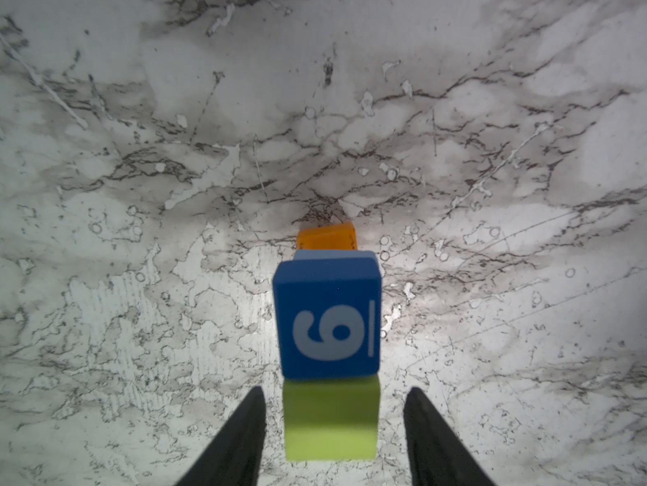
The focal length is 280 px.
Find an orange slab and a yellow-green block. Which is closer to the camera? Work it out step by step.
Orange slab: pixel (331, 236), depth: about 13.3 cm
Yellow-green block: pixel (331, 409), depth: about 8.6 cm
Depths: 8.6 < 13.3
Closer to the camera: yellow-green block
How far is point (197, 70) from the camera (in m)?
0.122
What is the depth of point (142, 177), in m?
0.135
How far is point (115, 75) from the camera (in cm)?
12.1
